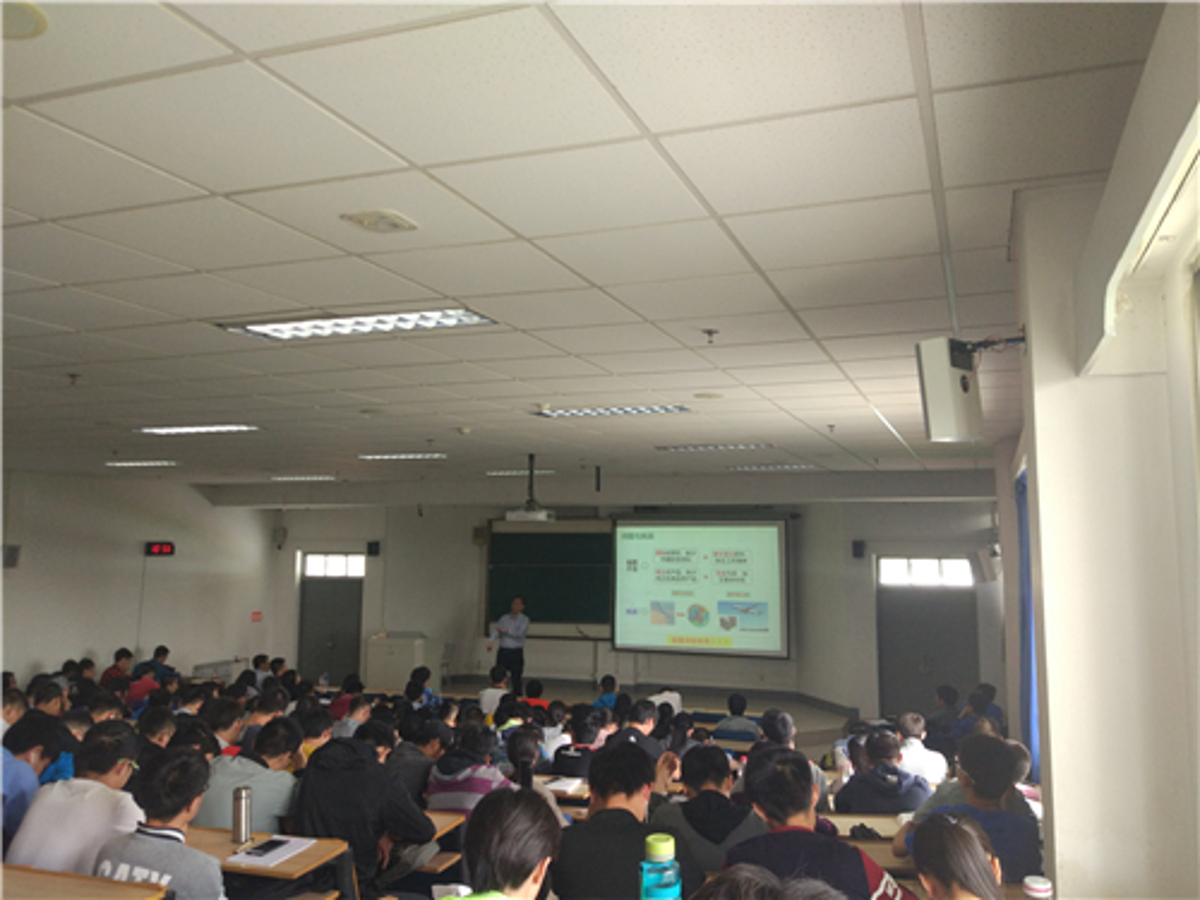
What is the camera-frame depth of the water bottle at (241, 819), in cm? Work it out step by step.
Opposite edges: (241, 786), (241, 845)
Real span parallel to the image plane ≈ 21.2 cm
Span in pixels = 845 − 786 = 59 px
Focal length ≈ 970 px
Distance from the camera = focal length × real span ÷ span in pixels = 970 × 21.2 ÷ 59 = 348.5 cm
